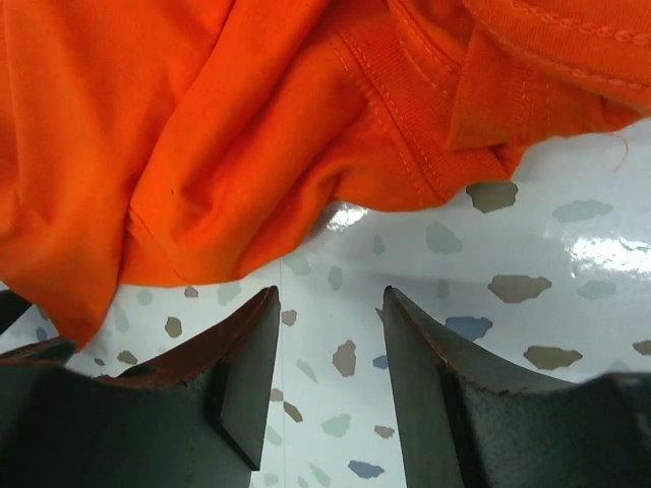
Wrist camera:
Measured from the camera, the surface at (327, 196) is 14.5 centimeters away.
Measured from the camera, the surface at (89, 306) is 24.7 centimeters away.
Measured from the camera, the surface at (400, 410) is 11.7 centimeters away.
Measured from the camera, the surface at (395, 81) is 12.2 centimeters away.
